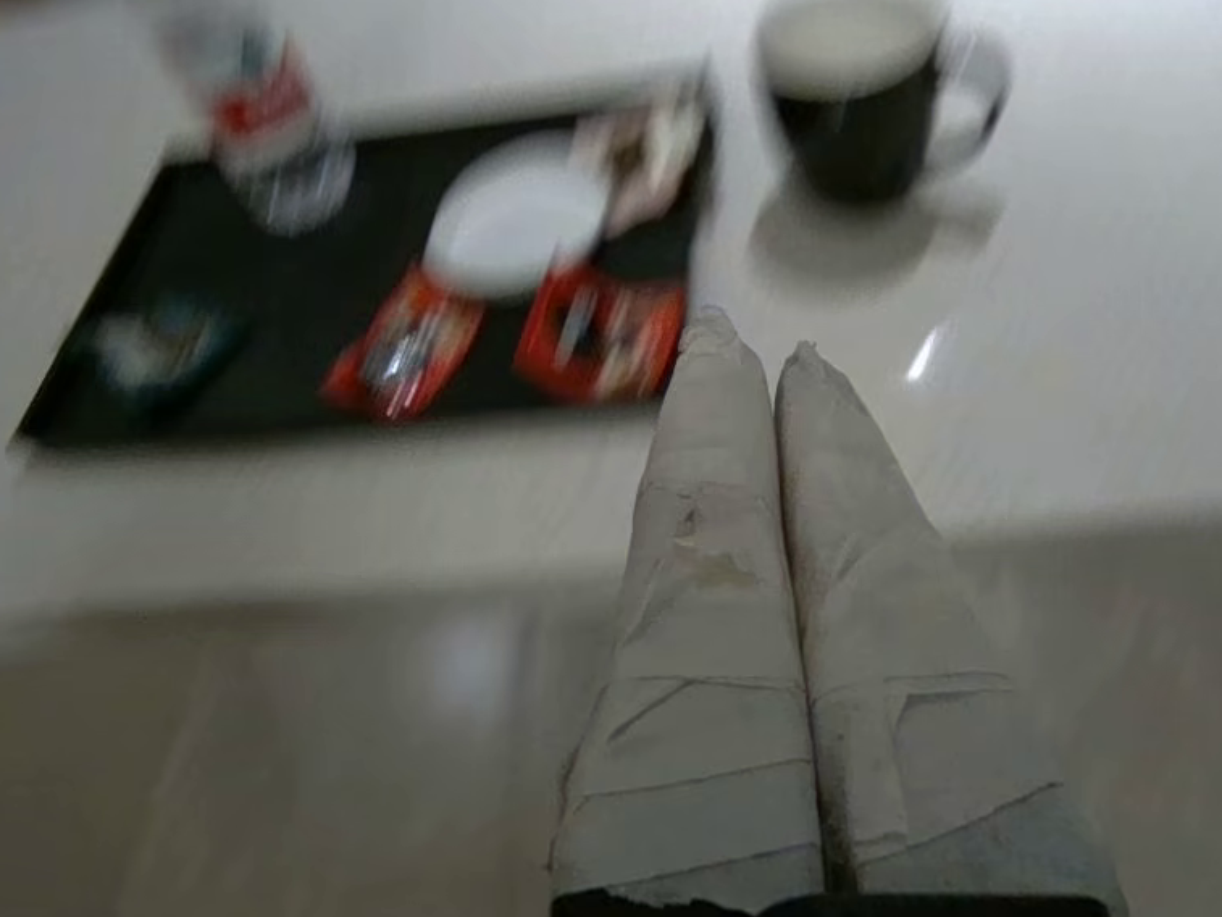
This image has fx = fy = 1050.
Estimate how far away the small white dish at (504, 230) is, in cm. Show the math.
True size ≈ 9.7 cm
Edges: (441, 285), (581, 166)
Size in the image = √((581 − 441)² + (285 − 166)²) = 184 px
Distance = focal length × true size ÷ size in the image = 1050 × 9.7 ÷ 184 = 55.4 cm
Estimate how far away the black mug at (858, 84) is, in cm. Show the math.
True size ≈ 8.0 cm
Edges: (780, 129), (949, 34)
Size in the image = √((949 − 780)² + (129 − 34)²) = 194 px
Distance = focal length × true size ÷ size in the image = 1050 × 8.0 ÷ 194 = 43.3 cm
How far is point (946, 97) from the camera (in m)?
0.539
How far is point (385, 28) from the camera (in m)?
0.668
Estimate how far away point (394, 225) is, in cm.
55.3
